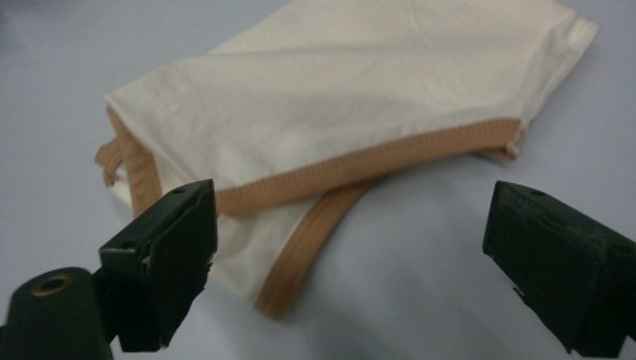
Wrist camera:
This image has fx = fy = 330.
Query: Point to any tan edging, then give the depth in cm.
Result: <330, 176>, 13 centimetres
